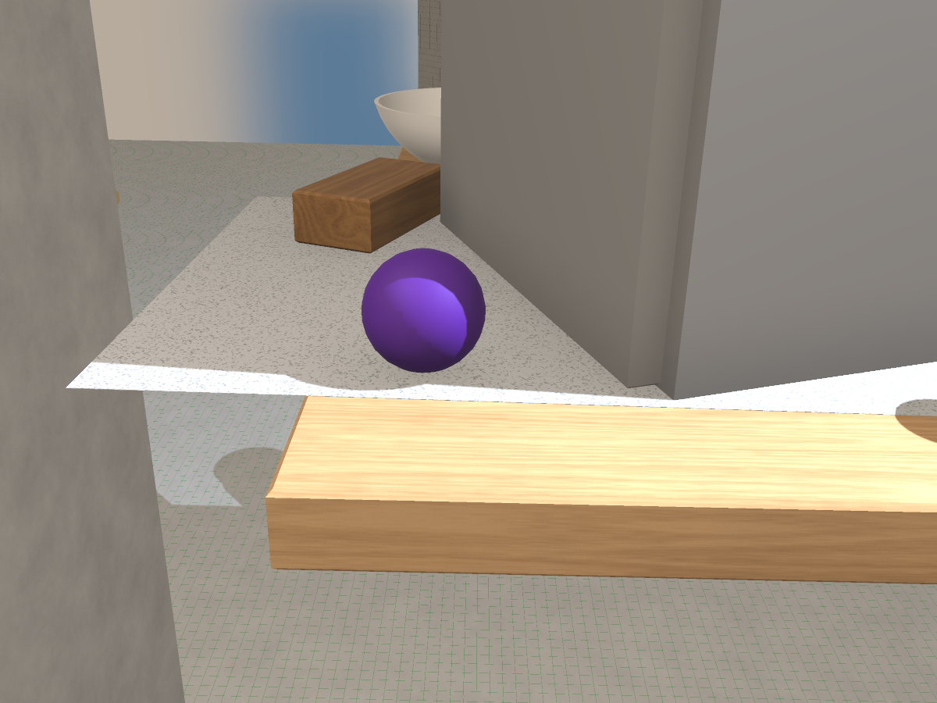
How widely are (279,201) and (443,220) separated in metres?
0.120

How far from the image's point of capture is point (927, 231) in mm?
347

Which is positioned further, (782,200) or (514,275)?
(514,275)

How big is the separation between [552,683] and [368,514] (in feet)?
3.773

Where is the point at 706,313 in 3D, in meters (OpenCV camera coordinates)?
(0.084, -0.013, 0.328)

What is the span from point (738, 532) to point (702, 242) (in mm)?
98

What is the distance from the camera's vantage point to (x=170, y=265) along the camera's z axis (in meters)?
3.022

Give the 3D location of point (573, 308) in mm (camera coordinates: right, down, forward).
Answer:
(43, -17, 378)

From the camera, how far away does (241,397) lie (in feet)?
7.073

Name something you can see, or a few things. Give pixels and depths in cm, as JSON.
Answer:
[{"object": "block", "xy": [367, 205], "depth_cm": 48.1}]

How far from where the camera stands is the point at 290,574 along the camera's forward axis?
5.106ft

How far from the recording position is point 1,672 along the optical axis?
2.123 feet

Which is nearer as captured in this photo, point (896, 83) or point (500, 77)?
point (896, 83)

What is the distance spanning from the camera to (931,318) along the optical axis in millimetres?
365

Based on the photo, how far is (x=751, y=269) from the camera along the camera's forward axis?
12.87 inches

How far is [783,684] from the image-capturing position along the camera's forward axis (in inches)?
52.87

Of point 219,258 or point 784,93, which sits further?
point 219,258

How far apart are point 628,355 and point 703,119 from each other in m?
0.087
